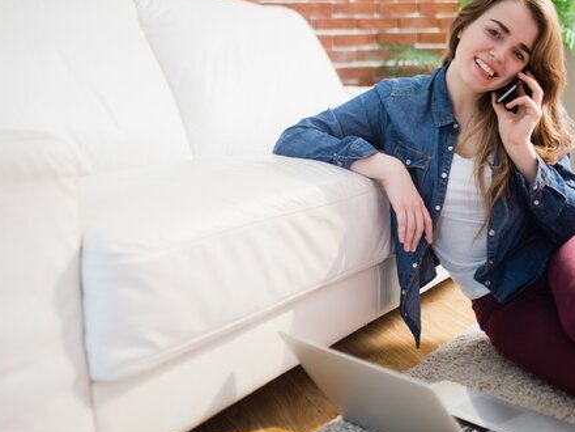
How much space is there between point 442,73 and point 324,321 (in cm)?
64

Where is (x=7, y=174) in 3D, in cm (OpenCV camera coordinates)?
(-37, -5, 95)

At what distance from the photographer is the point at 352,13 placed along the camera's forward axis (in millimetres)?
3266

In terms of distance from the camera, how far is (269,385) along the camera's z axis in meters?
1.65

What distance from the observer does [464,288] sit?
172 cm

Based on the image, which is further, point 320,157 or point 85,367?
point 320,157

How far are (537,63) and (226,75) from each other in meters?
0.90

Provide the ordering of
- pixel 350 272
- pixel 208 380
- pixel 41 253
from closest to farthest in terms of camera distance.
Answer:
1. pixel 41 253
2. pixel 208 380
3. pixel 350 272

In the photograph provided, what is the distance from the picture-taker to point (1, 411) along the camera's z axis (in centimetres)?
97

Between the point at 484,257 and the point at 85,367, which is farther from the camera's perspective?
the point at 484,257

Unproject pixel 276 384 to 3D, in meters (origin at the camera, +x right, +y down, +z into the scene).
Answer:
(-0.03, 0.38, 1.66)

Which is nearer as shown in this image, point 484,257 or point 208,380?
point 208,380

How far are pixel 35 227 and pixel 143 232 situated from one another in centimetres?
16

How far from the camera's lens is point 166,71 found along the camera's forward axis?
6.81 feet

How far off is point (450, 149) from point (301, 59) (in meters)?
0.89

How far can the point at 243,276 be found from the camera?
127 cm

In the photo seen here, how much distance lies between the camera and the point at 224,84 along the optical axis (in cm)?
210

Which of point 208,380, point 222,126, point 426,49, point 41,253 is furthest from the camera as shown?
point 426,49

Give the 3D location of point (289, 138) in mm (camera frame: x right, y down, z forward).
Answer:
(5, -187, 1749)

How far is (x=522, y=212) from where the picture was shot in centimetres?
160

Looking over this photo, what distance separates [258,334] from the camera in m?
1.38

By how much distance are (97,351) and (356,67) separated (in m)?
2.50

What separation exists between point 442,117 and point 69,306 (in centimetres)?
96
